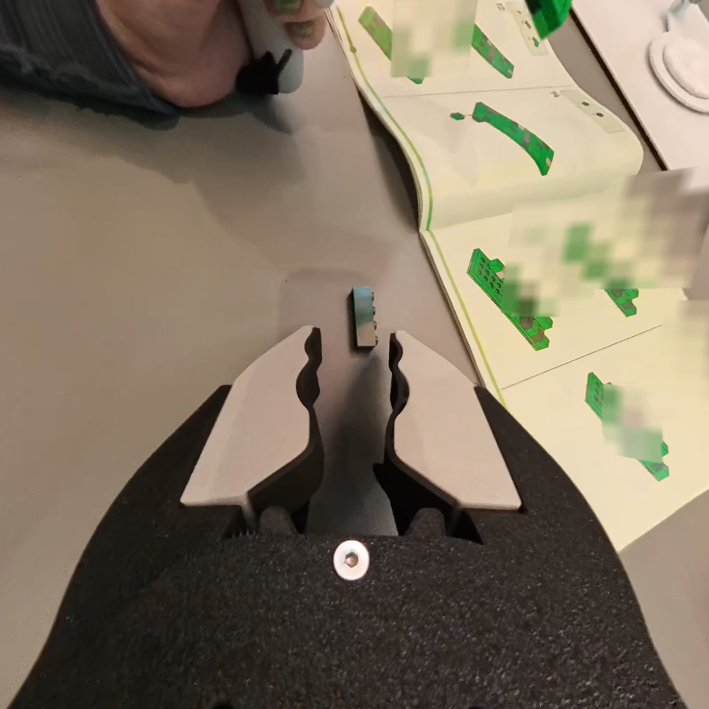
Q: which is nearer, the small green brick at (x=363, y=321) or pixel (x=615, y=298)
Reply in plain English.
A: The small green brick at (x=363, y=321), it seems.
Q: In three-dimensional space, how far apart are pixel (x=164, y=64) and pixel (x=615, y=298)? Reply in plain English.
A: Around 28.0 centimetres, point to point.
Q: How far off is pixel (x=164, y=64) from whoever took this picture? Reply in plain English.
A: The camera is 13.4 centimetres from pixel (x=164, y=64).
Q: distance from camera to pixel (x=329, y=355)? Reply in plain English.
A: Estimated at 15.1 centimetres.
Q: Does pixel (x=562, y=379) lie farther from the camera than pixel (x=34, y=263)? (yes/no)
A: yes
Q: Tell me the distance between the camera and pixel (x=113, y=303). Reply in plain English.
A: The camera is 13.6 centimetres from pixel (x=113, y=303).
Q: Can you estimate how far pixel (x=562, y=379) is from the small green brick at (x=363, y=321)? Reply in plain English.
A: Straight line: 12.2 centimetres.
Q: So how far away from us is pixel (x=263, y=12) in this picture? Reply in plain English.
A: Around 13.2 centimetres.
